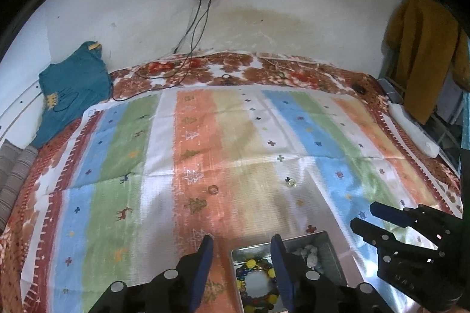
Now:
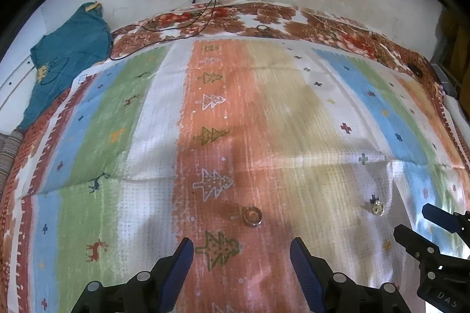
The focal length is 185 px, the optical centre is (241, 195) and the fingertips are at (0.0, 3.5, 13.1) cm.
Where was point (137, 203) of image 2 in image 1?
[152, 186]
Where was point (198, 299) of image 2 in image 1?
[186, 226]
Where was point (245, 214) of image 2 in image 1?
[209, 189]
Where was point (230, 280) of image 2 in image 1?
[202, 217]
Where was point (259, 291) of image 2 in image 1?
[218, 223]
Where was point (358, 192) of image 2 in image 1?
[276, 176]
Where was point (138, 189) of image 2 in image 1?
[152, 180]
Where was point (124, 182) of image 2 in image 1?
[144, 176]
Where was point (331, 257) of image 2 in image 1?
[257, 207]
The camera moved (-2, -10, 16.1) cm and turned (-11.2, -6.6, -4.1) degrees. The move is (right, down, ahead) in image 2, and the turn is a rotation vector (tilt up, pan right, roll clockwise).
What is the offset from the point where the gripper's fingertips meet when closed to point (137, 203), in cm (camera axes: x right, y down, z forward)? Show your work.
Match in image 1: (152, 186)
Lens distortion: large, but it mostly cancels out here
Without the rotation = (152, 186) rotated by (11.2, 6.6, 4.1) degrees = (177, 145)
Shift in y = 145 - 203 = -58 px
Pixels from centre = 145 - 195 = -50 px
Depth = (focal length * move down - pixels from centre * move ahead) / shift = (185 * (-10) - (-50) * 16.1) / (-58) = (-1850 - (-805)) / (-58) = -1045 / (-58) = 18.0 cm
Right of the camera ≈ -11.4 cm
Down from the camera ≈ 0.9 cm
Offset = (right, down, depth) - fingertips = (-11.4, 0.9, 18.0) - (0.0, 3.5, 13.1) = (-11.4, -2.6, 4.9) cm
Is that point where the fingertips would close? no
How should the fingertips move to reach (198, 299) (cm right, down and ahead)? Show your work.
Match in image 1: (186, 226)
Lens distortion: too large to triangulate
Depth ≈ 14.0 cm
Right of the camera ≈ -3.7 cm
Down from the camera ≈ 9.1 cm
Offset = (right, down, depth) - fingertips = (-3.7, 9.1, 14.0) - (0.0, 3.5, 13.1) = (-3.7, 5.6, 0.9) cm
Is that point where the fingertips would close? no
